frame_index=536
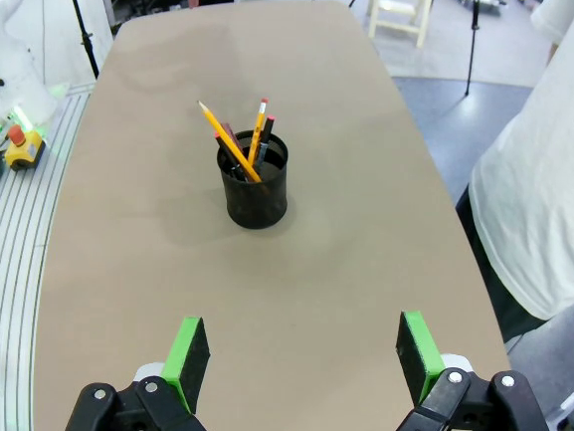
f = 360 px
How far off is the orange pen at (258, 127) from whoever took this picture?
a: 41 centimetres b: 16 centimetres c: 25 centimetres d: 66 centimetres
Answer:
a
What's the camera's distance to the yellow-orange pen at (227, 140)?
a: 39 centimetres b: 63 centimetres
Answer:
a
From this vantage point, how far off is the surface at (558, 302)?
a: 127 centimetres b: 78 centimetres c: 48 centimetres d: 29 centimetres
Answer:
c
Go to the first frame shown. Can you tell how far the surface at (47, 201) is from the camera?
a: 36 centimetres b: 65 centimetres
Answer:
b
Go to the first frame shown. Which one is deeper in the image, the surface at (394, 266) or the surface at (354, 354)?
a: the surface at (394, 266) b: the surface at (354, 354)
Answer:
a
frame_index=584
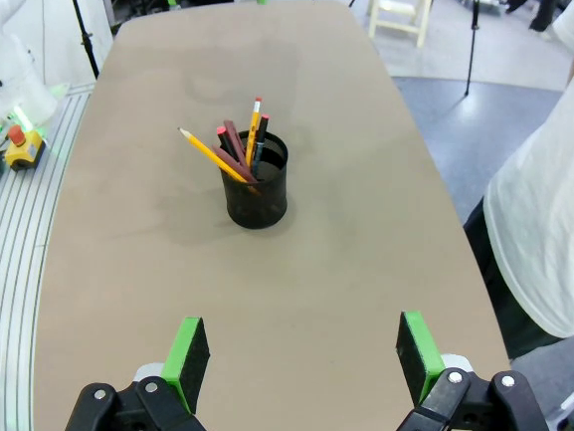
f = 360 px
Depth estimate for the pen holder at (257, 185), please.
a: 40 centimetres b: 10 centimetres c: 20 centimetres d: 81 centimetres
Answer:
a
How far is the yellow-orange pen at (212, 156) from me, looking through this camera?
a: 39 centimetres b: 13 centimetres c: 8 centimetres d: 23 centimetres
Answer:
a
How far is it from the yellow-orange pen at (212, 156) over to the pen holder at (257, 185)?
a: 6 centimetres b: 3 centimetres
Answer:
a
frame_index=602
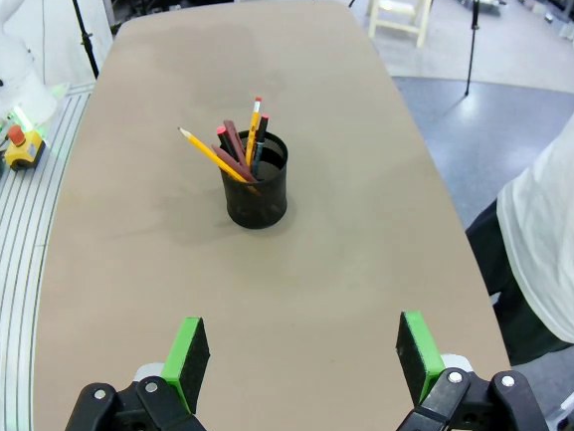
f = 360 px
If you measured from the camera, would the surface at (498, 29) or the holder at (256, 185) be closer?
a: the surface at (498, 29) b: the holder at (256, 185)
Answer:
b
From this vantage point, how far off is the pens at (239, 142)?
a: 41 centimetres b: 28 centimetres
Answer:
a
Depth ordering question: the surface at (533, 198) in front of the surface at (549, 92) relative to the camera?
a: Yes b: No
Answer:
a
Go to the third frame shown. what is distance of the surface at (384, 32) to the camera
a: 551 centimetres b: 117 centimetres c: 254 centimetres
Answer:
c
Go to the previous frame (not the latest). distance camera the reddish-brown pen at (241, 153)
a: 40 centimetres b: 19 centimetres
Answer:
a
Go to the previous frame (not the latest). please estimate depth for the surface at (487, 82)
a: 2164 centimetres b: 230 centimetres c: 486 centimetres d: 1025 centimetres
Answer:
b
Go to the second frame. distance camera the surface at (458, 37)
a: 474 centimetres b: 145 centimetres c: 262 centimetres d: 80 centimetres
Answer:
c
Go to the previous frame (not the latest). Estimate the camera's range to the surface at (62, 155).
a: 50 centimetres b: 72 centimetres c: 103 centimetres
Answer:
b
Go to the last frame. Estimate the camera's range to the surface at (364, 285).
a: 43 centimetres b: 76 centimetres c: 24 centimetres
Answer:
a
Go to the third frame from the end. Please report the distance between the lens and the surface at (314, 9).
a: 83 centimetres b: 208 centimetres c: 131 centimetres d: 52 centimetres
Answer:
a
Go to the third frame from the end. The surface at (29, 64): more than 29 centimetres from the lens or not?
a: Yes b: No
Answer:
a
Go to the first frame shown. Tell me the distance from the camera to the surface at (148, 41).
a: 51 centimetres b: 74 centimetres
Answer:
b
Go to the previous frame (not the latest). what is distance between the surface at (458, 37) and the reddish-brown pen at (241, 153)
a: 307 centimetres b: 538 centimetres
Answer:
a
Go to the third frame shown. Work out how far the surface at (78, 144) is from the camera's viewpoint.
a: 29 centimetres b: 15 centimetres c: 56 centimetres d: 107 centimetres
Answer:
c
